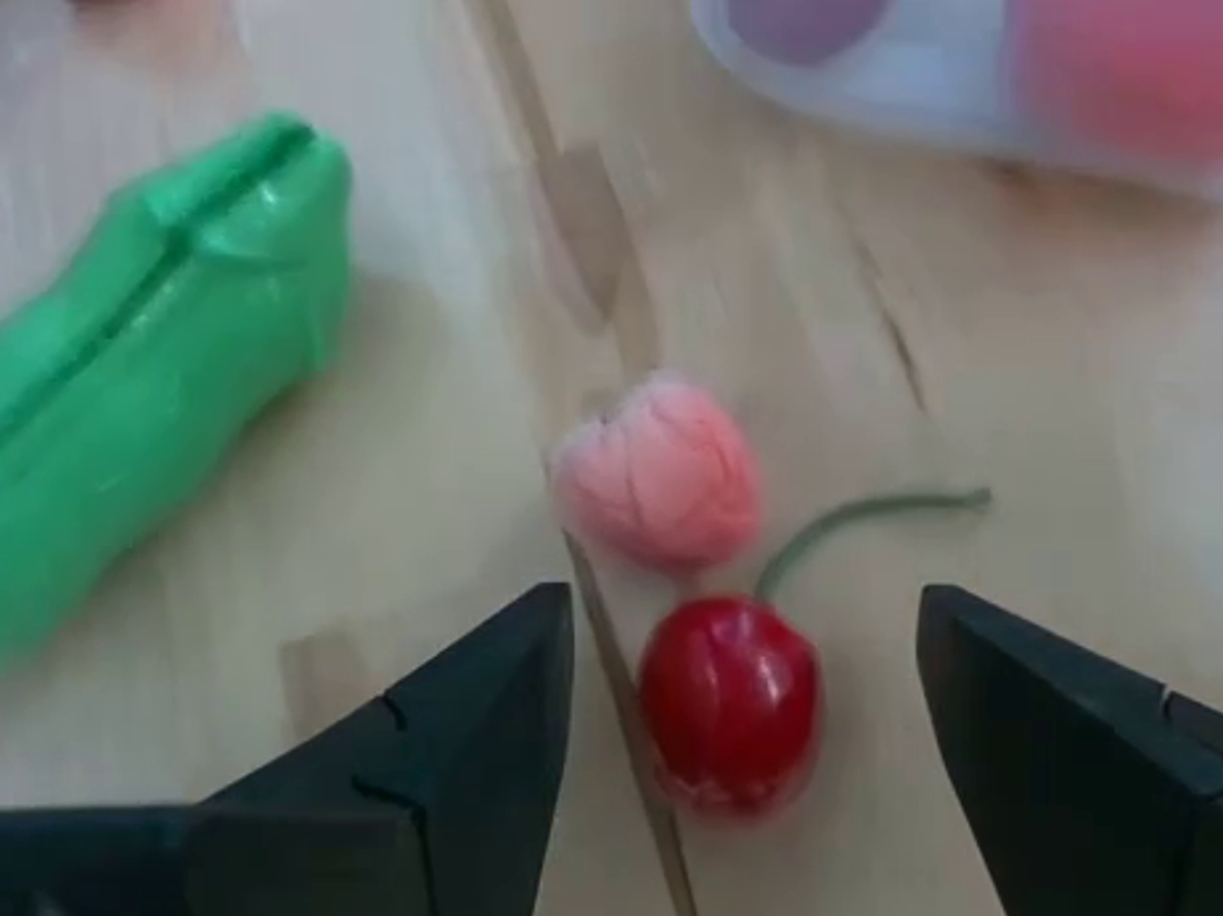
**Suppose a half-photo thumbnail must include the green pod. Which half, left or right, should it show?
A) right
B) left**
B

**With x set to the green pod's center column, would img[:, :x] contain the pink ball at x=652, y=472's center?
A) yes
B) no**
B

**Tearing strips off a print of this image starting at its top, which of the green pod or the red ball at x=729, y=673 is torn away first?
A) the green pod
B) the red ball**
A

